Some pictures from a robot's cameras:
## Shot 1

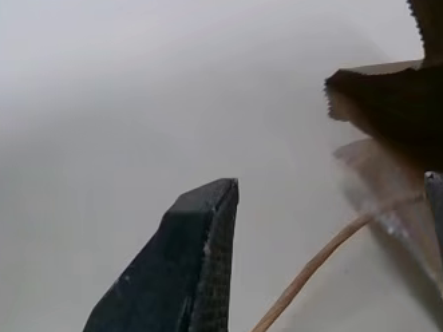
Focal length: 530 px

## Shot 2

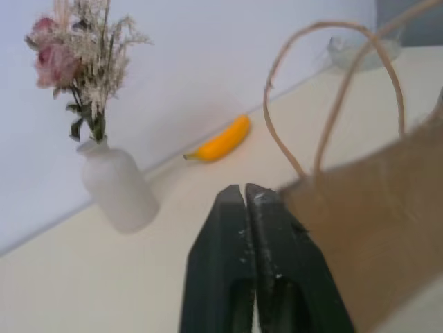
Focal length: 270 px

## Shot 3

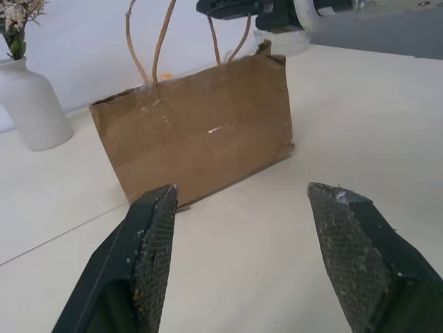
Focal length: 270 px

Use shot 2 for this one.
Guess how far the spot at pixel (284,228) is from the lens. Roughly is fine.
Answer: about 70 mm
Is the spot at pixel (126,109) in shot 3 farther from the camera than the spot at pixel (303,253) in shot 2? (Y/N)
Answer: Y
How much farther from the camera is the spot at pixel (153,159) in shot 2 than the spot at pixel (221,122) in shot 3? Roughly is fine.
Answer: 288 mm
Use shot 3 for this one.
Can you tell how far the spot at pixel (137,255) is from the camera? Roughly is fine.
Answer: about 61 mm
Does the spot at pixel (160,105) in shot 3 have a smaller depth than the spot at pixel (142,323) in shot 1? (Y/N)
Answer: N
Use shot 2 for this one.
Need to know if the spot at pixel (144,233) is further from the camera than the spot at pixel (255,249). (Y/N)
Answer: Y
